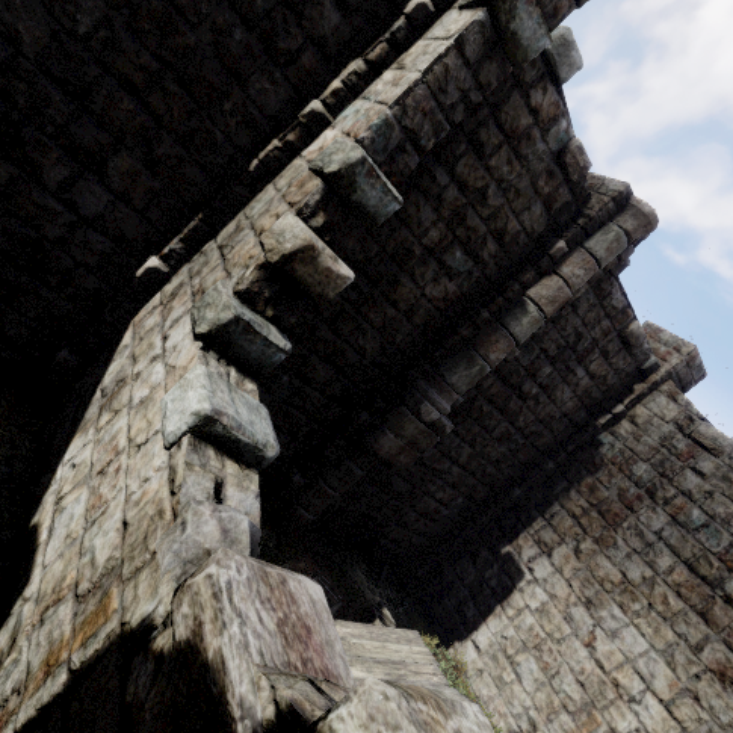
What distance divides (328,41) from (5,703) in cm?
666

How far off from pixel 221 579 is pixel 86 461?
8.54 ft

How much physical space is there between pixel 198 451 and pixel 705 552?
9.63 m

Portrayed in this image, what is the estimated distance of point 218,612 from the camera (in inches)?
93.8

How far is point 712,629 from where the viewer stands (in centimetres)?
856

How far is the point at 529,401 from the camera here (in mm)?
10345

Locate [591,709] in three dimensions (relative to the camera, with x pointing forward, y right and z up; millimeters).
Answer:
(8905, 3920, -5977)

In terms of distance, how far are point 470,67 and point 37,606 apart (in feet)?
20.6

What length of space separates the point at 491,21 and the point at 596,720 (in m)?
10.7

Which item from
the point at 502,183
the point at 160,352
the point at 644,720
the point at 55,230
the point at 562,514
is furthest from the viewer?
the point at 562,514

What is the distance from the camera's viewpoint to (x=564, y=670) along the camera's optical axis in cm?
943

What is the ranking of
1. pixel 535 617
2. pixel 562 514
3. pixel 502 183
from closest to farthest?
pixel 502 183 → pixel 535 617 → pixel 562 514

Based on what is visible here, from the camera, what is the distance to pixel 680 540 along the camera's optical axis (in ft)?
31.0

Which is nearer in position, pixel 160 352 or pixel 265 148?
pixel 160 352

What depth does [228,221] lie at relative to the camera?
5799 mm

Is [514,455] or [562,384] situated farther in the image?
[514,455]

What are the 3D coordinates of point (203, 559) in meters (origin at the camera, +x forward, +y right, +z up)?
(2.86, -0.97, -1.13)

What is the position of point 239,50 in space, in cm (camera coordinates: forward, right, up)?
(514, -141, 350)

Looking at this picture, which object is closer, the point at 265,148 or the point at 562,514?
the point at 265,148

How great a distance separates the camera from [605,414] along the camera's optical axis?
11278mm

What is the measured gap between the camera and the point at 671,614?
8.96m

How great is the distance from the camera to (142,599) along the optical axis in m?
2.84

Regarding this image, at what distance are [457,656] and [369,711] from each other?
1036cm
